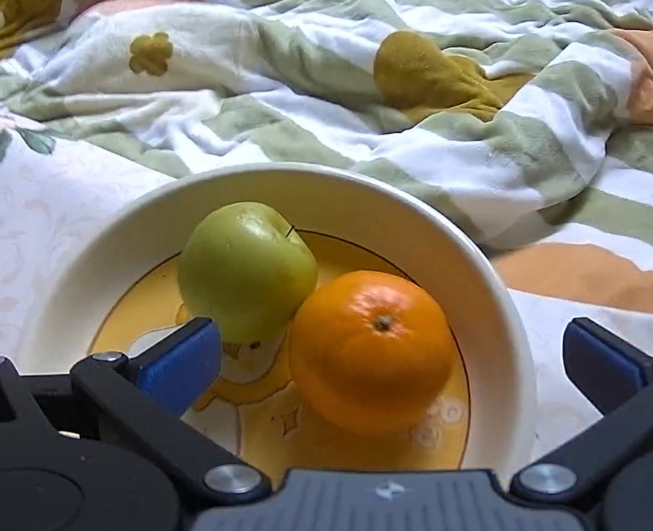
The surface at x=231, y=42 sits 24 inches from the camera.
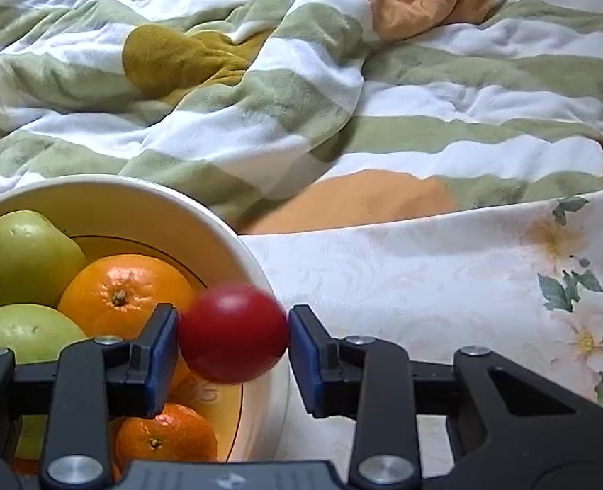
The surface at x=348, y=223 sits 16 inches from the camera.
